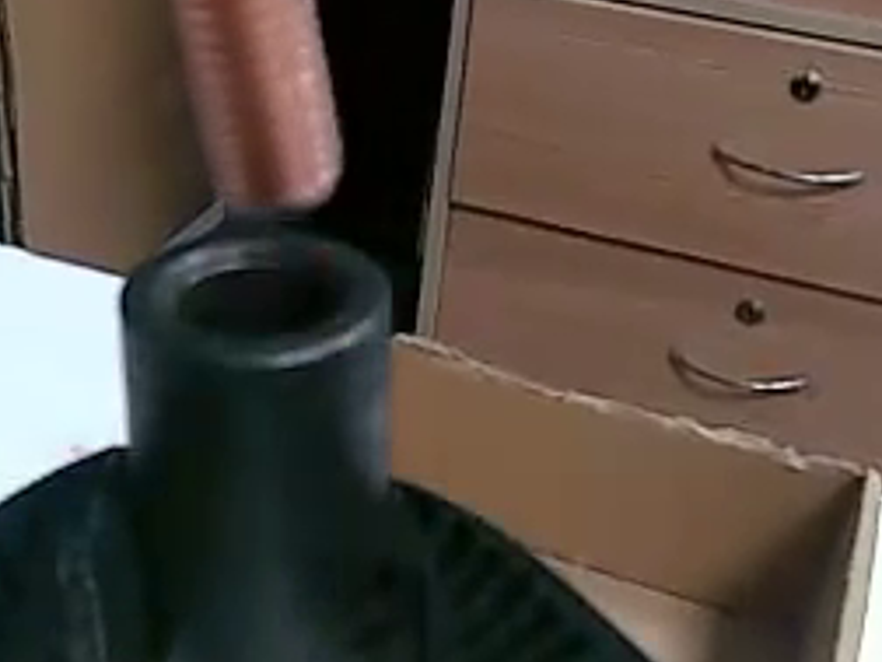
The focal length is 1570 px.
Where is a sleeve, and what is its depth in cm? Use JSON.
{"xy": [257, 369], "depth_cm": 11.5}
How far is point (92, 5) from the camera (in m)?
1.34
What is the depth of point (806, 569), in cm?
38.3
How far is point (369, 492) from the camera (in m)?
0.12
